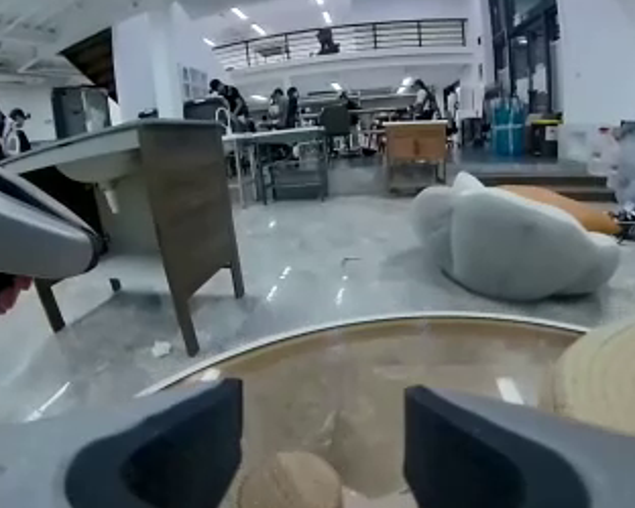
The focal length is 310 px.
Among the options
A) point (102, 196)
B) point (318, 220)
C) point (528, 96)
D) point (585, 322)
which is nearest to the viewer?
point (585, 322)

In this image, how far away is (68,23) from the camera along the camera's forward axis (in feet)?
9.50

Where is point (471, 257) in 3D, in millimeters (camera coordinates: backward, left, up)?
(-1085, -579, -18)

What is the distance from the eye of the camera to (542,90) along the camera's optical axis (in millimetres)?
4766

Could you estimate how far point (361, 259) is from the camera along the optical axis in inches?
67.45

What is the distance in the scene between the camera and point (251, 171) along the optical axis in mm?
3787

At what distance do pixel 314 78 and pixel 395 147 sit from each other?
625.0 cm

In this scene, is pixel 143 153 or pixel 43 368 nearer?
pixel 143 153

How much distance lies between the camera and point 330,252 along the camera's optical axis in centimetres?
185.1

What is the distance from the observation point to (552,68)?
430.5 cm

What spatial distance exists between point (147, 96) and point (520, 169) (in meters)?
4.99

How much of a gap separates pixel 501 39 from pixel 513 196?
8.25m

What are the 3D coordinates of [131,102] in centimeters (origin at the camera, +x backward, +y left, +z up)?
(-363.7, 267.6, 213.1)

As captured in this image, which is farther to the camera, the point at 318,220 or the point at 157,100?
the point at 157,100

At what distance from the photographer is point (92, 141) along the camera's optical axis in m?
0.75

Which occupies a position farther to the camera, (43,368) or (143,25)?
(143,25)

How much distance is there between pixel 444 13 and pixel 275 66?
4.96 metres

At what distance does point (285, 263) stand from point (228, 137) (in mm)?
2133

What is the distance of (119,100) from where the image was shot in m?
3.56

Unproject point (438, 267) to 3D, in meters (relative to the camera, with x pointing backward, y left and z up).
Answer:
(-1.498, -0.616, -0.073)

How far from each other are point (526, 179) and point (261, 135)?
9.695ft

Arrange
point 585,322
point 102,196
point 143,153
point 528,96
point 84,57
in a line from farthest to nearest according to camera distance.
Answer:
1. point 528,96
2. point 84,57
3. point 102,196
4. point 585,322
5. point 143,153

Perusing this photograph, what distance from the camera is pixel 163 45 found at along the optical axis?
121.87 inches
